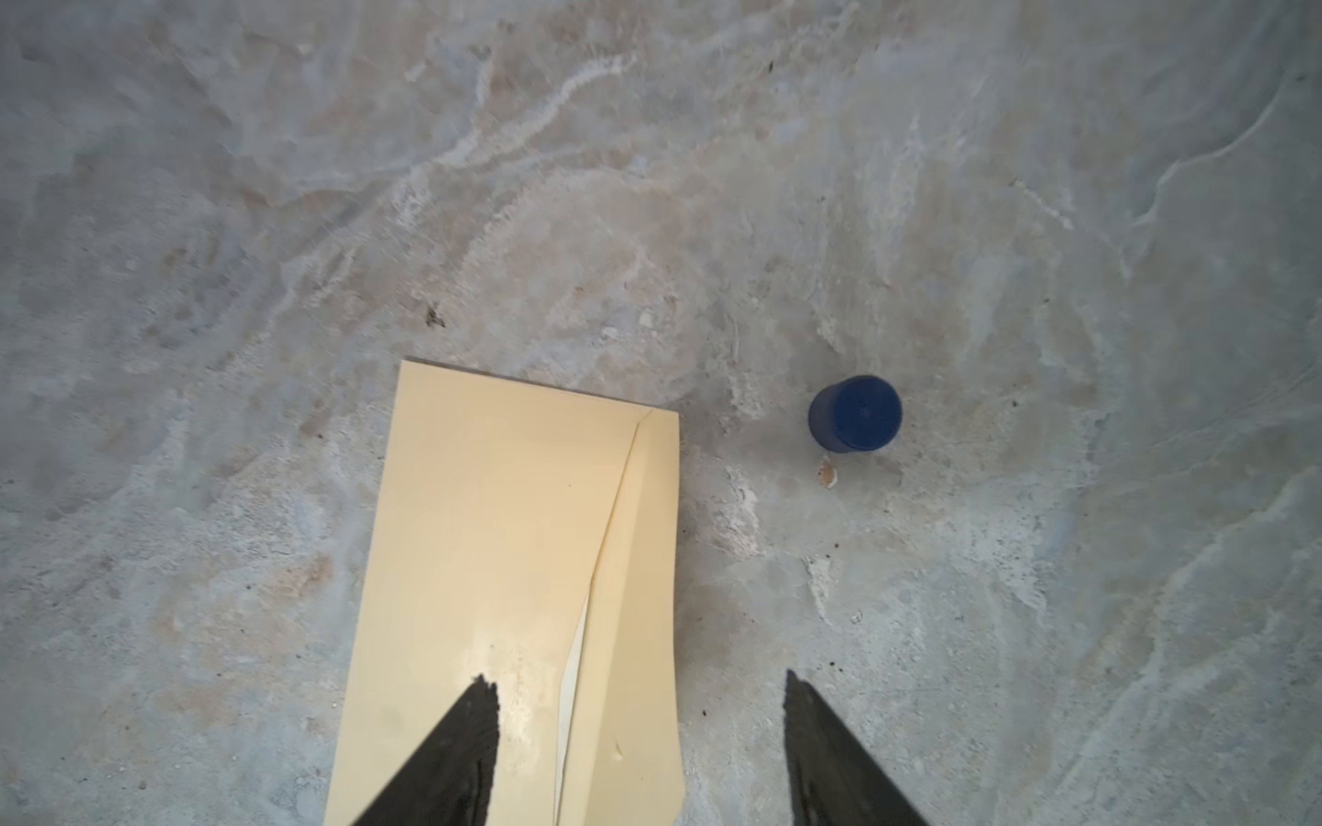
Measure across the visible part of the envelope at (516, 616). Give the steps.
Physical span ≈ 13.3 cm
Opposite edges: (362, 592), (672, 642)
Apparent span = √((672 − 362)² + (642 − 592)²) = 314 px
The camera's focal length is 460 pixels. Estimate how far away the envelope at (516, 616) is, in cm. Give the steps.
Depth = focal length × physical span ÷ apparent span = 460 × 13.3 ÷ 314 = 19.5 cm
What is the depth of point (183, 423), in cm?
21.0
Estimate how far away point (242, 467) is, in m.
0.207
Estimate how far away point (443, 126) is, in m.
0.202
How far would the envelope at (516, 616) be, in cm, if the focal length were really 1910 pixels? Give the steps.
Depth = focal length × physical span ÷ apparent span = 1910 × 13.3 ÷ 314 = 80.9 cm
